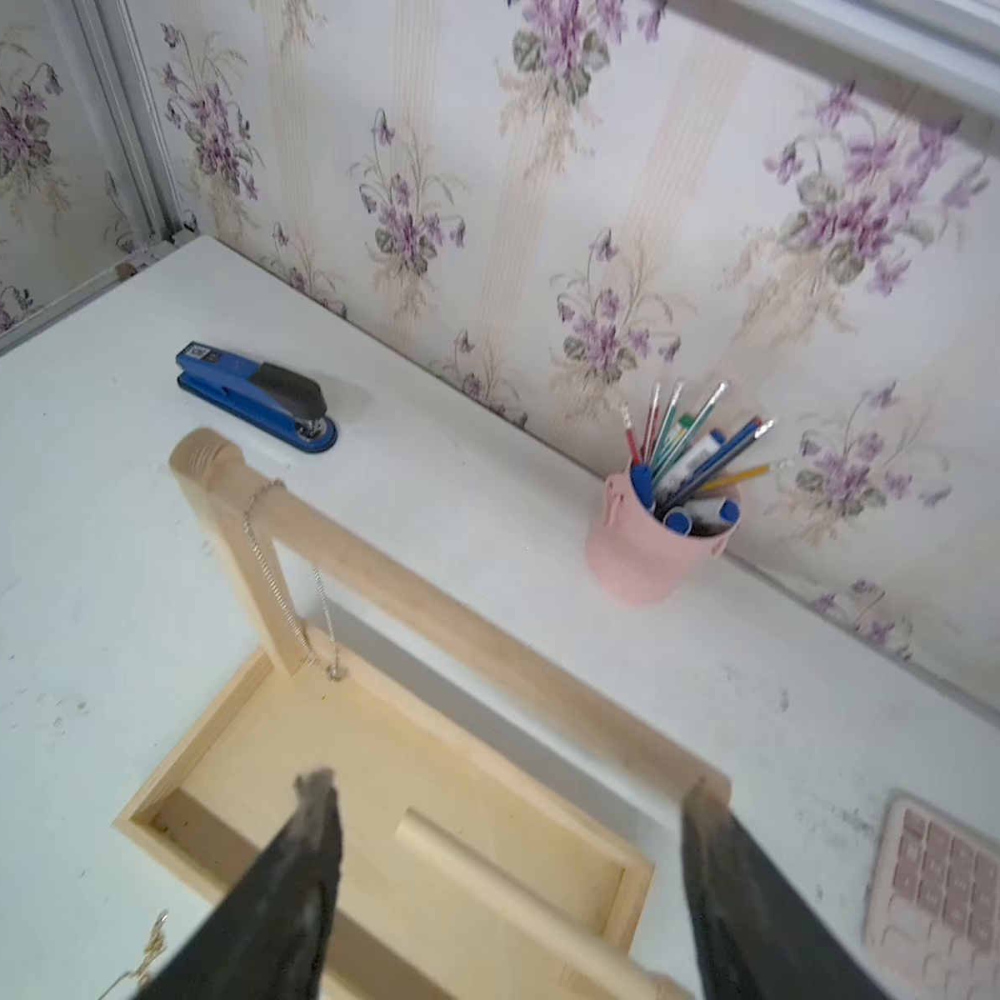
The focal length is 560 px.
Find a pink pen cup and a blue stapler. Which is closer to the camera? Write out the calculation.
Pink pen cup: pixel (642, 560), depth ≈ 44.8 cm
Blue stapler: pixel (258, 390), depth ≈ 49.4 cm
Depths: 44.8 < 49.4
Answer: pink pen cup
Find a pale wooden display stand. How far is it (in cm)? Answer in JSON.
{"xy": [425, 939], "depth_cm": 35.4}
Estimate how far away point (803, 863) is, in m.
0.421
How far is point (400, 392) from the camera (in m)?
0.581
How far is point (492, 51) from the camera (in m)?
0.397
